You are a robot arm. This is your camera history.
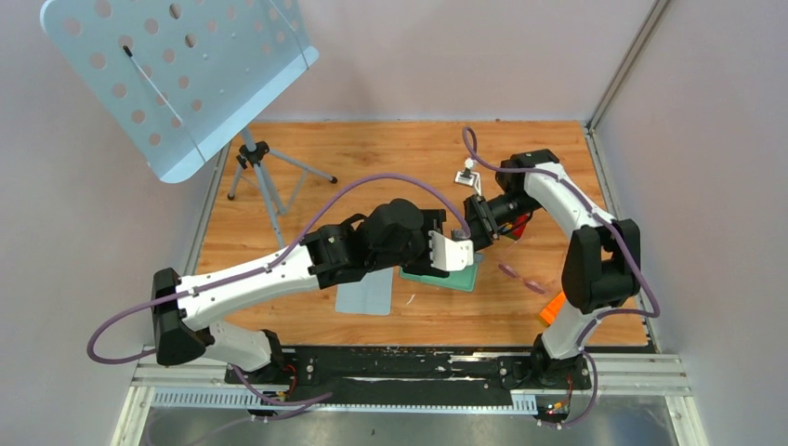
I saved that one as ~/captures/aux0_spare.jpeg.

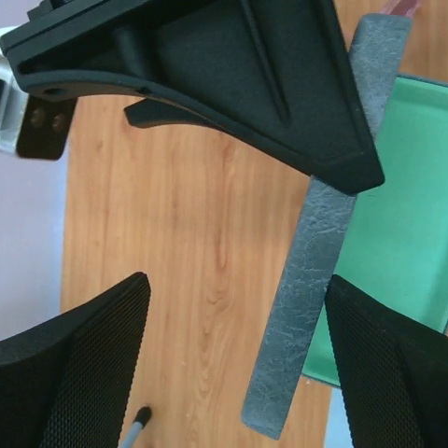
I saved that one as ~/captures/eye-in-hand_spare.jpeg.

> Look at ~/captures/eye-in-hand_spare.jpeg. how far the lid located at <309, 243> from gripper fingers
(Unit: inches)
about 1.2 inches
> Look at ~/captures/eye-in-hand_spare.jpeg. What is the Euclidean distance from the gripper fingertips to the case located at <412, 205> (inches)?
about 4.6 inches
